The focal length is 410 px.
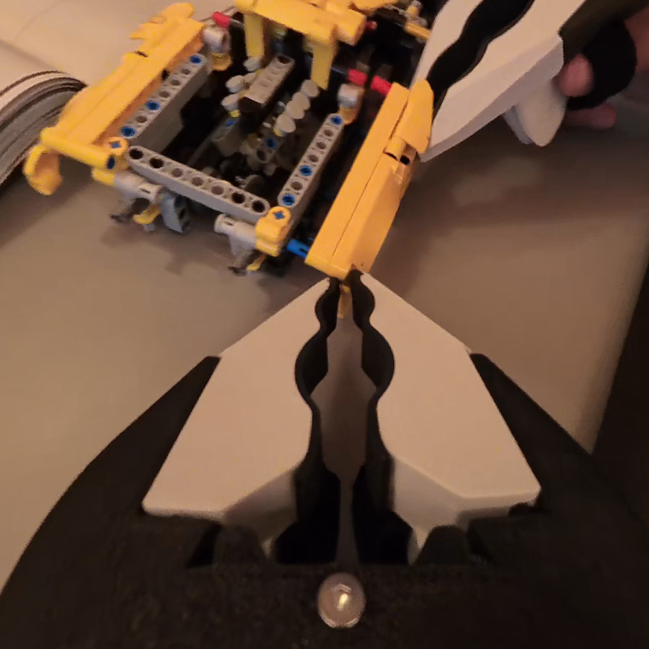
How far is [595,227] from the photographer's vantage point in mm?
216

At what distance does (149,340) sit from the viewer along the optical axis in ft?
0.55

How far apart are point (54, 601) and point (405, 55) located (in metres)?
0.26

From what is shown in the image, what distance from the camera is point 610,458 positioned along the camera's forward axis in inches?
6.06

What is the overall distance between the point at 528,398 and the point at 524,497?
2.4 cm

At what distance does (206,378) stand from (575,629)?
2.91 inches

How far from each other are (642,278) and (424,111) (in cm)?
14.8

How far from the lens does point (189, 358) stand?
0.547ft

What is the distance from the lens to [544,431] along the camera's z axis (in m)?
0.07

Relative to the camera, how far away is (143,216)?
0.554 feet

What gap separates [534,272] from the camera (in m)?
0.20

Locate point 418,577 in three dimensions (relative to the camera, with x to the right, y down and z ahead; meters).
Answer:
(0.012, 0.032, 0.052)

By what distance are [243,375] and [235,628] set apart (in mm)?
49

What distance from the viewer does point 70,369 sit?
16.1 cm

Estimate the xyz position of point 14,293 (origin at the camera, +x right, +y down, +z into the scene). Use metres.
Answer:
(-0.123, -0.013, 0.171)

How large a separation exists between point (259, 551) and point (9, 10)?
29.1 cm

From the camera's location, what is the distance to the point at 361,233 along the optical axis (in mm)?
148

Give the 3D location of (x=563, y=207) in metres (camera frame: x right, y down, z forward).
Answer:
(0.135, -0.067, 0.220)
